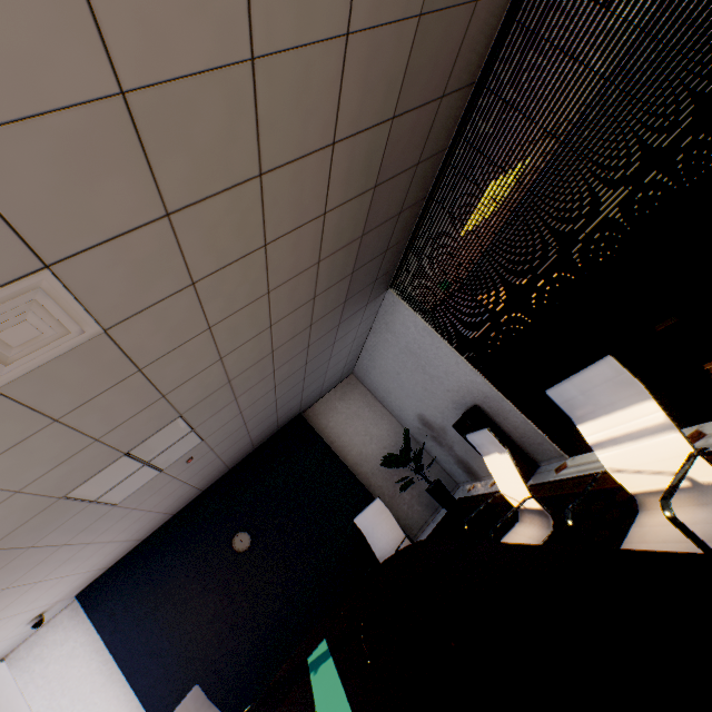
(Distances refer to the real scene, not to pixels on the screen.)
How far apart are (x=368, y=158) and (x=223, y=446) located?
3.92m

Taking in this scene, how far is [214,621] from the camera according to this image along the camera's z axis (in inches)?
200

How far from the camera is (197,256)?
6.22 ft

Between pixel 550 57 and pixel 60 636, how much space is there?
8.21m

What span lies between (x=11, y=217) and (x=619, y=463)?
2.85 metres

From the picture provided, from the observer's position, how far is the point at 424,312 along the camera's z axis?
4543 mm

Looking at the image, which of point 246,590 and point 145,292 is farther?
point 246,590

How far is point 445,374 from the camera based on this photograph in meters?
4.98

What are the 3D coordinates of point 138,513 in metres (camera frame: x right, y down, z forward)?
(-2.61, 1.89, 4.28)

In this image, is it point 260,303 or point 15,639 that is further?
point 15,639

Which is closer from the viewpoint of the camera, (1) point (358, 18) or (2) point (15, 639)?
(1) point (358, 18)

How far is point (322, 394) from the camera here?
679 cm

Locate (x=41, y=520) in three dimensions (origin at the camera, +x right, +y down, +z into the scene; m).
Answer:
(-2.44, 1.27, 2.76)

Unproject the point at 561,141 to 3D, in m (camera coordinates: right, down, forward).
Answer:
(1.41, -1.47, 2.44)

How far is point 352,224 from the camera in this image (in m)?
2.82

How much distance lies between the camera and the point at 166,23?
1.09 meters

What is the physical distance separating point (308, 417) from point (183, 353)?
4510mm

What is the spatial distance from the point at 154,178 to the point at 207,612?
5884mm

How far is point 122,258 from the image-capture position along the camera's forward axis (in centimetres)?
159

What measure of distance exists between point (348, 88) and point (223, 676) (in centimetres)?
671

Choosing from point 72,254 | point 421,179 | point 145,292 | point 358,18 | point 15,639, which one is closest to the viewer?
point 72,254

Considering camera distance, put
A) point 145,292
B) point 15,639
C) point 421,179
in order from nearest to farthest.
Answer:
point 145,292 < point 421,179 < point 15,639

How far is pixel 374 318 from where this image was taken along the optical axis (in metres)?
5.43
